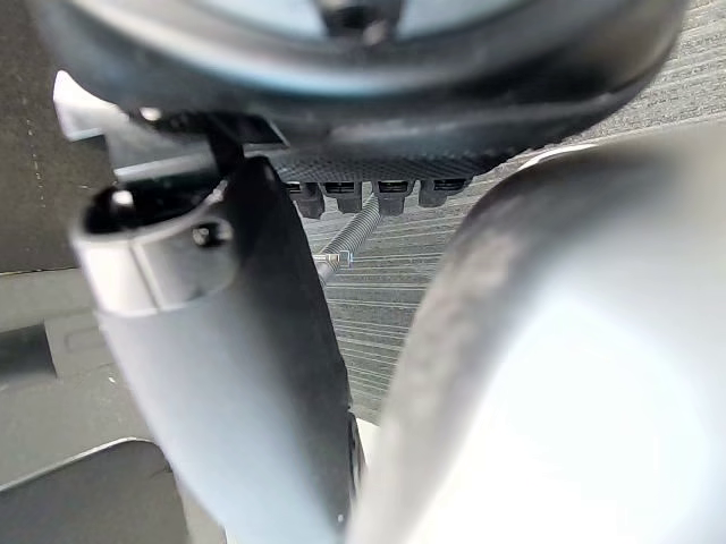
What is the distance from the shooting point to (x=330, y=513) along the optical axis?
7.8 cm

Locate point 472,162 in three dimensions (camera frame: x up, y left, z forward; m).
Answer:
(0.029, -0.026, 0.082)

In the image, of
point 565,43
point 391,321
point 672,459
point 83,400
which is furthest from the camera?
point 391,321

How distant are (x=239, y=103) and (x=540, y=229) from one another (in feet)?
0.369

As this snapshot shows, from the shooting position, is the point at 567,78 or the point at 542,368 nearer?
the point at 567,78

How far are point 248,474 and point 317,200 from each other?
8.0cm

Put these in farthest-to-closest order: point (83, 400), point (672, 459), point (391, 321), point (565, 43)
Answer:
1. point (391, 321)
2. point (83, 400)
3. point (672, 459)
4. point (565, 43)

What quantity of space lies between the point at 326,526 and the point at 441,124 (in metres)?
0.089

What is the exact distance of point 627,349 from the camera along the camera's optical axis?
112 millimetres

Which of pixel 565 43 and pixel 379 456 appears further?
pixel 379 456

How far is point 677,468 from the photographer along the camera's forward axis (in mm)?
106

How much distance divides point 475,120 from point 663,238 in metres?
0.100

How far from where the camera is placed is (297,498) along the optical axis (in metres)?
0.072

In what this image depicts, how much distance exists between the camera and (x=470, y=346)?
125 mm

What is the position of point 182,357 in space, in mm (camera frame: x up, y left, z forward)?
(-12, 29, 54)

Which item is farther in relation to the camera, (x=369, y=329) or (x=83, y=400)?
(x=369, y=329)

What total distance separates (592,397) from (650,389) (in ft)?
0.056

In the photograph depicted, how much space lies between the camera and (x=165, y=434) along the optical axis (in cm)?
6.1

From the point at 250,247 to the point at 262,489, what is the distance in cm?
4.8

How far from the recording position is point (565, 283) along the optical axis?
11.9cm

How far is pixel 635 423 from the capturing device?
10.9cm

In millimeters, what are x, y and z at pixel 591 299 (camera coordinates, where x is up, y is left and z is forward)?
(-7, -77, 117)

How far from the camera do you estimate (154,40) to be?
0.047 m
